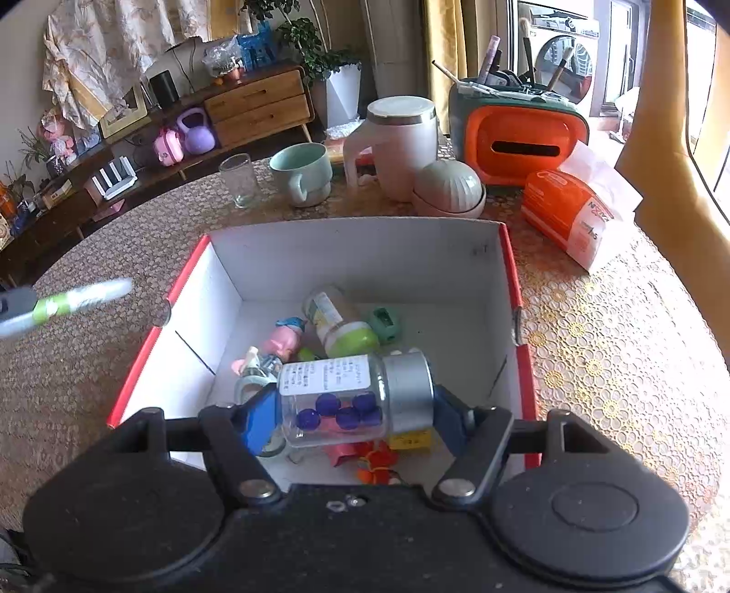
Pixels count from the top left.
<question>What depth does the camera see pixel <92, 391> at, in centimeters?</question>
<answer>33.6 cm.</answer>
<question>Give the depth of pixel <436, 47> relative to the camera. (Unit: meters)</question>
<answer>1.158 m.</answer>
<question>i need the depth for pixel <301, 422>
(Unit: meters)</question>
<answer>0.122 m.</answer>
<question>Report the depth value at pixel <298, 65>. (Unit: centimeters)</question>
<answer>134.0 cm.</answer>
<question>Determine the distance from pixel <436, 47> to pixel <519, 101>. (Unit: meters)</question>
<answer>1.251 m.</answer>
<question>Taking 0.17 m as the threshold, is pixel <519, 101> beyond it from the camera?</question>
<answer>Yep.</answer>
